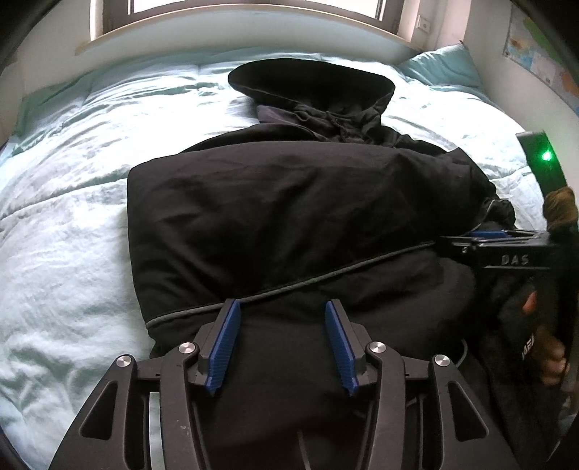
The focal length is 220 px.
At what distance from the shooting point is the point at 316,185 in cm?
13.3

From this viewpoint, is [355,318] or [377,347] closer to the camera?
[377,347]

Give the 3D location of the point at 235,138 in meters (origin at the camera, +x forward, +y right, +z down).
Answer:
(0.198, -0.050, -0.106)

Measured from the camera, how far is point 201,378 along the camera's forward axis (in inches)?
2.44

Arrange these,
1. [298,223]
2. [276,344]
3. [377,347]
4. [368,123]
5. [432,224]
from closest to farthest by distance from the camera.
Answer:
[377,347], [276,344], [298,223], [432,224], [368,123]

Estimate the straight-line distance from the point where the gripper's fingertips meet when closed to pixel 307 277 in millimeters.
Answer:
21

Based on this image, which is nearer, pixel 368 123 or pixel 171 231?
pixel 171 231

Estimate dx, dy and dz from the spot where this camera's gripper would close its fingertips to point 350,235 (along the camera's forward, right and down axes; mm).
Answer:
(1, 39, -41)

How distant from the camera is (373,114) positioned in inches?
10.79

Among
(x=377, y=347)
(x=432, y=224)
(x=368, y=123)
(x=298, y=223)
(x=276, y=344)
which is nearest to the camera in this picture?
(x=377, y=347)

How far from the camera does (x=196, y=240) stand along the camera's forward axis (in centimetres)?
11.5

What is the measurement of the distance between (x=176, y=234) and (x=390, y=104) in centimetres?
56.8

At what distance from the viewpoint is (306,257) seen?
126mm

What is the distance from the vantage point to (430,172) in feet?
0.49

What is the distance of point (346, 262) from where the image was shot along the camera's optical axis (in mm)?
131

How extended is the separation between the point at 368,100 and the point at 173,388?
41.1 cm

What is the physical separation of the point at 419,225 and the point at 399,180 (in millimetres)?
37

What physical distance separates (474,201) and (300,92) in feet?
0.94

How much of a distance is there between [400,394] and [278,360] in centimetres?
6.2

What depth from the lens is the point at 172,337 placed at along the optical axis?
0.324 ft

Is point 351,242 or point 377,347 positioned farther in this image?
point 351,242

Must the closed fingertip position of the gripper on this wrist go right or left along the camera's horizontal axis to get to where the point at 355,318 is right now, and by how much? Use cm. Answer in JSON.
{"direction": "right", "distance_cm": 4.0}

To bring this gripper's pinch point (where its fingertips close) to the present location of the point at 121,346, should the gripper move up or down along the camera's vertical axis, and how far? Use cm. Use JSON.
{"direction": "down", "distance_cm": 3.5}

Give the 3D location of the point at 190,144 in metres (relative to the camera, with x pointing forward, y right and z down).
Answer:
(0.241, -0.120, -0.127)

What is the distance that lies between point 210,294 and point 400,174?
152mm

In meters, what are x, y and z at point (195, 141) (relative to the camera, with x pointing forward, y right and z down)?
(0.247, -0.116, -0.134)

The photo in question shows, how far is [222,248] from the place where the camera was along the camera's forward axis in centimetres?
11.8
